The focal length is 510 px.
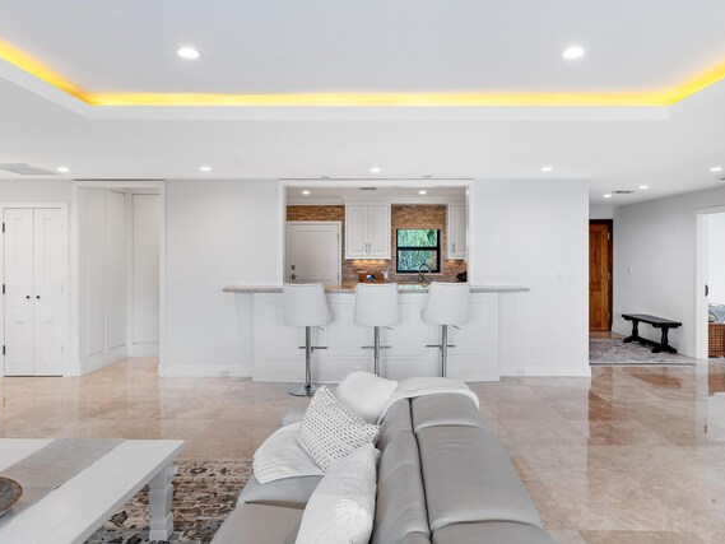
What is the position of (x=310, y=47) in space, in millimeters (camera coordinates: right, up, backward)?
(-271, 1171, -2671)

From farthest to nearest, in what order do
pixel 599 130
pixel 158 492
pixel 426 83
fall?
pixel 599 130, pixel 426 83, pixel 158 492

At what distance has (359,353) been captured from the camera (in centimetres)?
578

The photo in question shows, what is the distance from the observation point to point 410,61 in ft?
9.35

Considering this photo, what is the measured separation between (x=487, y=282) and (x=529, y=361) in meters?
1.09

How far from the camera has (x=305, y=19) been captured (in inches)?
92.6

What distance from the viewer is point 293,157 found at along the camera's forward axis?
483cm

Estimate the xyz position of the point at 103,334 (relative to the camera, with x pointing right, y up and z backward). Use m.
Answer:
(-3.42, -0.83, -6.86)

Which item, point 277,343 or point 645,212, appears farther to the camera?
point 645,212

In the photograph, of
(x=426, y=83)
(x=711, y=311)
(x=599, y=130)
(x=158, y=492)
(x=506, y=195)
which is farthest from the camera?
(x=711, y=311)

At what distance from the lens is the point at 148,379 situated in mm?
6092

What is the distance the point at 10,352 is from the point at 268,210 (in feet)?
11.7

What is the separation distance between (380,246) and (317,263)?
1.14m

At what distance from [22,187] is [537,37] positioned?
20.6 feet

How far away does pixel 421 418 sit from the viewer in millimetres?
2208

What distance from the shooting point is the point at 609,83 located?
10.4 feet

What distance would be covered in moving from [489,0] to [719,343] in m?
7.03

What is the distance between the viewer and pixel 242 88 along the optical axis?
3.31 metres

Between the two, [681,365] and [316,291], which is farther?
[681,365]

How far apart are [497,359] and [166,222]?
4285mm

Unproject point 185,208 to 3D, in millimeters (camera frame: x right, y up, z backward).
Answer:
(-2154, 776, -6281)

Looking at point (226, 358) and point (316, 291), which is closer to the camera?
point (316, 291)

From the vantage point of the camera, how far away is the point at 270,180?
245 inches
